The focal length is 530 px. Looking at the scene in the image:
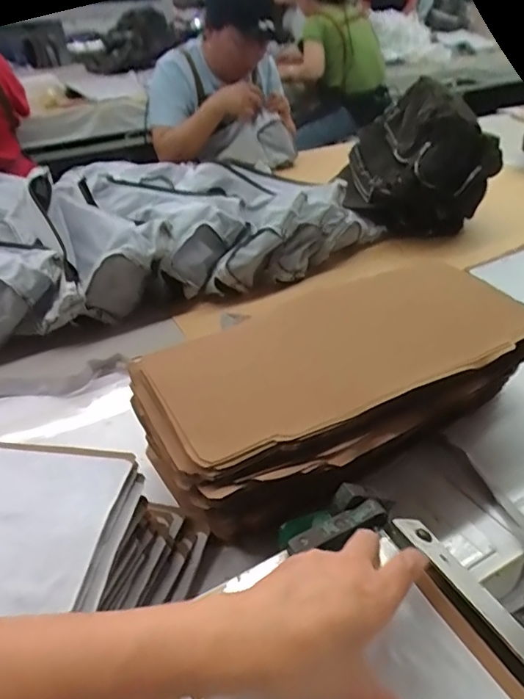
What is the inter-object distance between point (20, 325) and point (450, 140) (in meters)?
0.830

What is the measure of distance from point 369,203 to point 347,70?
1540 mm

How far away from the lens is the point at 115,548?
0.442m

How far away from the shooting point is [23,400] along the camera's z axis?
723 mm

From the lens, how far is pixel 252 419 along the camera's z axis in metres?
0.459

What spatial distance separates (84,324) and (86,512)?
0.435m

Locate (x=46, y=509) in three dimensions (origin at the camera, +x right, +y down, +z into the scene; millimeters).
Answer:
(-183, 136, 451)

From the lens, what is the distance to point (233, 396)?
47.2 cm

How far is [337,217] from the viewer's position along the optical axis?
985 mm

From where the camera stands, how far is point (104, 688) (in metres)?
0.249

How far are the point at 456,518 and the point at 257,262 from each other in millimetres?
534

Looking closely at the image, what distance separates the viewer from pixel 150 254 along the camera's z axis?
0.829 meters

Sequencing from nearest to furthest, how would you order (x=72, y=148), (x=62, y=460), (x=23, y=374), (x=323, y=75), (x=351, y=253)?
1. (x=62, y=460)
2. (x=23, y=374)
3. (x=351, y=253)
4. (x=72, y=148)
5. (x=323, y=75)

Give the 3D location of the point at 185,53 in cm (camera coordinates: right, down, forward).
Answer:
(-21.1, -81.3, 146.1)

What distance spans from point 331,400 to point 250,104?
112.6 centimetres

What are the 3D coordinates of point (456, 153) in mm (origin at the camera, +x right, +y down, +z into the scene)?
(370, -374, 1011)

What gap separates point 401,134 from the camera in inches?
45.37

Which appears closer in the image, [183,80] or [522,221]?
[522,221]

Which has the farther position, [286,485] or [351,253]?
[351,253]

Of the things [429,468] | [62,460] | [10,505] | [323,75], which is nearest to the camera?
[10,505]

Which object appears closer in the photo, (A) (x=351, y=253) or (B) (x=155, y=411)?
(B) (x=155, y=411)

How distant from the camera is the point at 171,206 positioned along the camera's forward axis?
37.20 inches

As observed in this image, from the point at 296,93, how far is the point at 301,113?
0.136m
